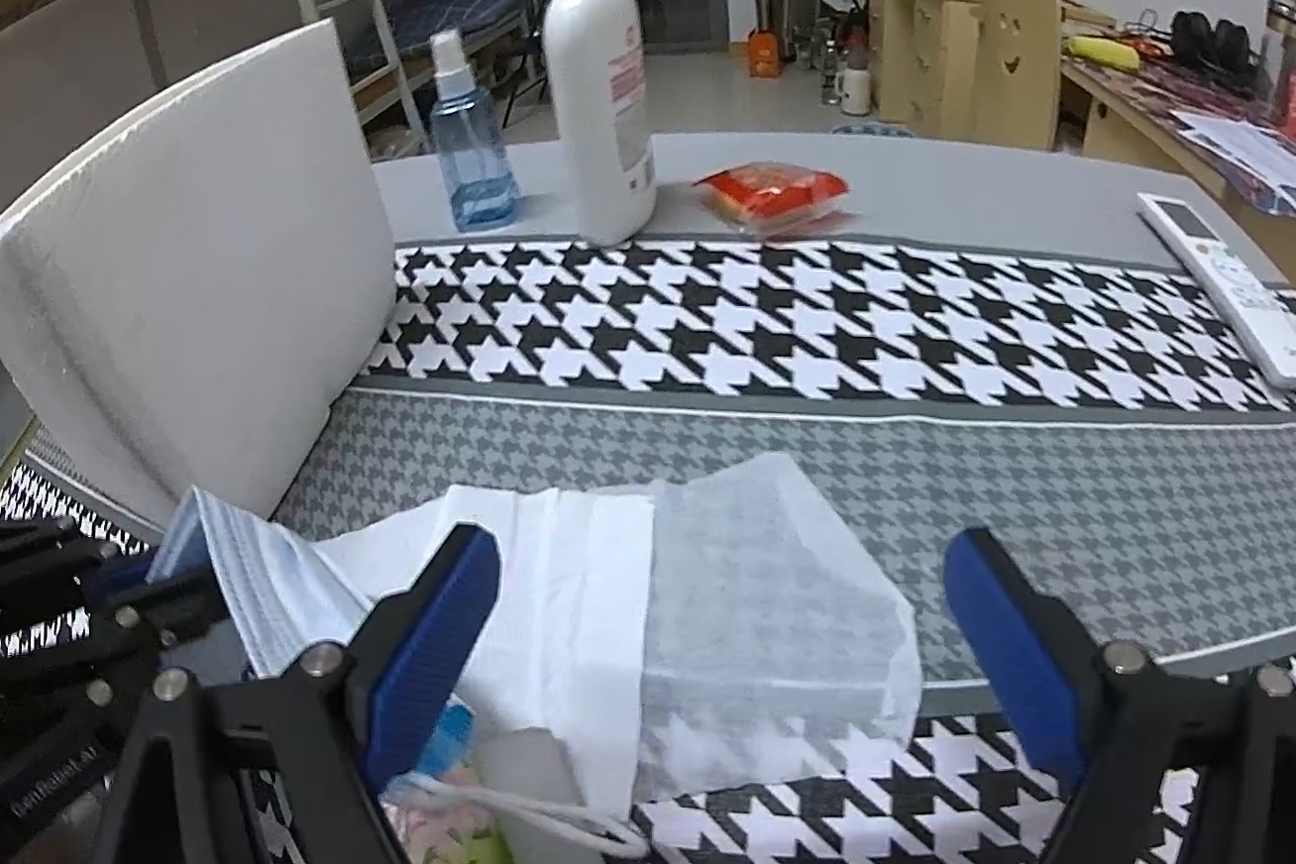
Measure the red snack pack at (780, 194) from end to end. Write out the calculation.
True span ~ 7.6 cm
Endpoints: (713, 211), (841, 179)
Span in the image = sqrt((841 - 713)**2 + (211 - 179)**2) = 132 px
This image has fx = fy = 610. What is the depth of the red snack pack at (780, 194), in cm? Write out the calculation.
Distance = focal length * true span / span in the image = 610 * 7.6 / 132 = 35.1 cm
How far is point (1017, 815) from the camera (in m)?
0.12
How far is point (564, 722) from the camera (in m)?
0.15
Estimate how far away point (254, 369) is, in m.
0.19
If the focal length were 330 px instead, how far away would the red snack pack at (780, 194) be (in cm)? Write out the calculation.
Distance = focal length * true span / span in the image = 330 * 7.6 / 132 = 19.0 cm
